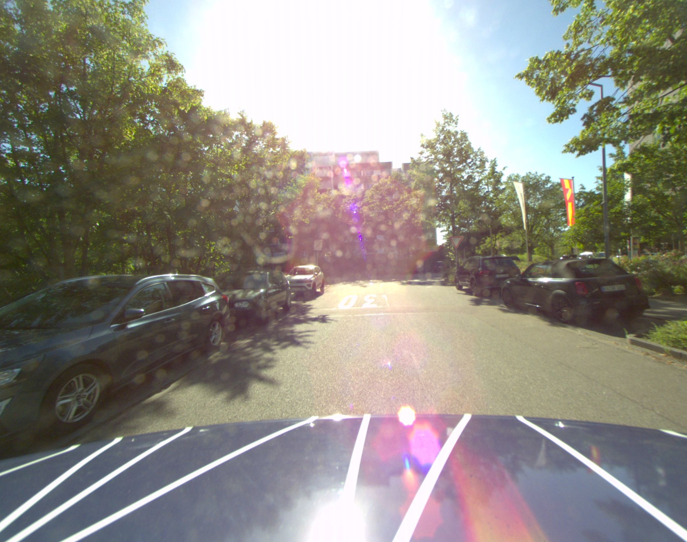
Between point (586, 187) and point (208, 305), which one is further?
point (586, 187)

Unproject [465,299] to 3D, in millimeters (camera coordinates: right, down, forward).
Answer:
(5001, 1176, 11714)

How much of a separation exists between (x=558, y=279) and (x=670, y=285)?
4309 mm

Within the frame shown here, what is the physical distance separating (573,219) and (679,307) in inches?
482

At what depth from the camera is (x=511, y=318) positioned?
26.1 ft

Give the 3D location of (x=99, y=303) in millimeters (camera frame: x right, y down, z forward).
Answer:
(-3123, 412, 4122)

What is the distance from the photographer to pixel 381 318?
8.84m

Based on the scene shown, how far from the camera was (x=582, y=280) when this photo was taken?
6184mm

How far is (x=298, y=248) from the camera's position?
160 feet

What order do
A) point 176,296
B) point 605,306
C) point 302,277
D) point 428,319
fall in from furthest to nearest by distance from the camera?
point 302,277 → point 428,319 → point 605,306 → point 176,296

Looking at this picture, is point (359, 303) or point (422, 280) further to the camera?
point (422, 280)

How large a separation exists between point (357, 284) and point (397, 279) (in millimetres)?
4209

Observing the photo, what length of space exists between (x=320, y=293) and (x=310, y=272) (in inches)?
65.0

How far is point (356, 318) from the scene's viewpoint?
908 centimetres

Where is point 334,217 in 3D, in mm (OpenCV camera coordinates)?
(-1012, -7355, 40918)

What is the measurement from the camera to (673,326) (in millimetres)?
5636

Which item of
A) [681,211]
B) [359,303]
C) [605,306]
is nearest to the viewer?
[605,306]

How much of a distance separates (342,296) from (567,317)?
10054mm

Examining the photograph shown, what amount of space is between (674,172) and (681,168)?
0.99 meters

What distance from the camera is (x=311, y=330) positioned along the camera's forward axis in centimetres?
783

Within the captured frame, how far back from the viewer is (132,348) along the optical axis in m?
3.87

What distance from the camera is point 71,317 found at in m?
4.82
